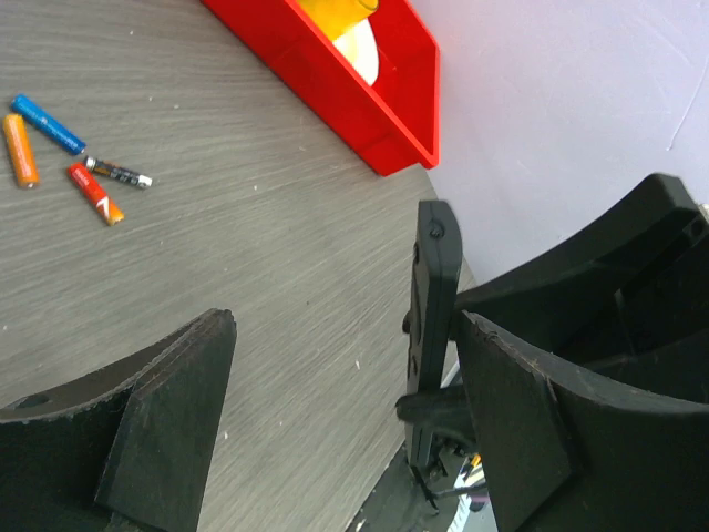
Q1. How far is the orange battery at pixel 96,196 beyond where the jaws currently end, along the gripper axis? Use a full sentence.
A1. The gripper's remaining advance to be level with the orange battery at pixel 96,196 is 12.8 cm.

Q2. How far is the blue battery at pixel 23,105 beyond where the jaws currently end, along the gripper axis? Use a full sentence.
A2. The gripper's remaining advance to be level with the blue battery at pixel 23,105 is 15.7 cm.

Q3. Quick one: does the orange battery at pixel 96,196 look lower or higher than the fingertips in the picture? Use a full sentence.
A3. The orange battery at pixel 96,196 is higher in the picture.

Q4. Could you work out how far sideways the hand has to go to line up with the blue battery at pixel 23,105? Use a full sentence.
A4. Taken left-right from the claw, the blue battery at pixel 23,105 is located 19.2 cm to the left.

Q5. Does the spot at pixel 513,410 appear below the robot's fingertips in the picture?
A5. Yes.

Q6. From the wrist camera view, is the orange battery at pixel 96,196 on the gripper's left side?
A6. yes

